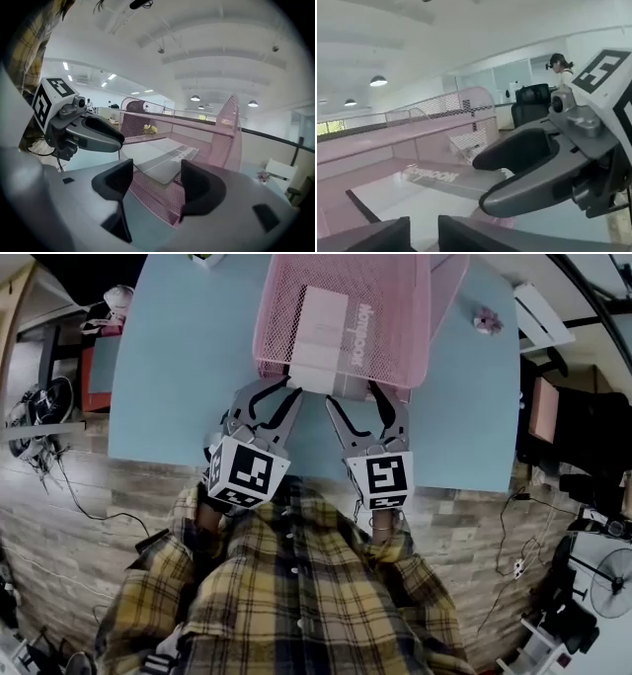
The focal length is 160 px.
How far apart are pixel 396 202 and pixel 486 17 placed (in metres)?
3.909

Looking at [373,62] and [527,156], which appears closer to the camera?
[527,156]

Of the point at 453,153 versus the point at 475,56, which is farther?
the point at 475,56

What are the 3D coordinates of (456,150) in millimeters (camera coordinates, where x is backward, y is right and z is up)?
(-274, -29, -43)

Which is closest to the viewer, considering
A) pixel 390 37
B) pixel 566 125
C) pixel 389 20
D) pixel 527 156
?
pixel 566 125

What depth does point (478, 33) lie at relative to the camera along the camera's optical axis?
11.002ft

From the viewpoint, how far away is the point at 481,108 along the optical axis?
234 mm

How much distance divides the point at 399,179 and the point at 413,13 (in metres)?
4.053

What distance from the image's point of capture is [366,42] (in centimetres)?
325.9

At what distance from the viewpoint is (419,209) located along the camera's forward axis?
0.136m

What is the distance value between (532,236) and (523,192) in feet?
0.153

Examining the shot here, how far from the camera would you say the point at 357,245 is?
48mm

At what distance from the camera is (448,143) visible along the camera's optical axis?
282mm

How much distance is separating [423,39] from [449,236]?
15.228 feet

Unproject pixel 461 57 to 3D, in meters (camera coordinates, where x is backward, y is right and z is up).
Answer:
(-3.640, -0.251, 1.622)

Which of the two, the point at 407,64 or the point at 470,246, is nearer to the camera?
the point at 470,246

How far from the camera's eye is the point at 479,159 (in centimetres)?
20.3

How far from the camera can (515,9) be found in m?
2.932

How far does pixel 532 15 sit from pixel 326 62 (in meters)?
5.225

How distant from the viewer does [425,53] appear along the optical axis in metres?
3.946

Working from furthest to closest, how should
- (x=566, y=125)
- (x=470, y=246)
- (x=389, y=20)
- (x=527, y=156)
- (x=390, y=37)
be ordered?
(x=390, y=37) → (x=389, y=20) → (x=527, y=156) → (x=566, y=125) → (x=470, y=246)

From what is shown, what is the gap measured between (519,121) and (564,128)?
1.394m

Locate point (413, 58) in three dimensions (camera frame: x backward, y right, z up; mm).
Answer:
(-4090, -1610, 1961)
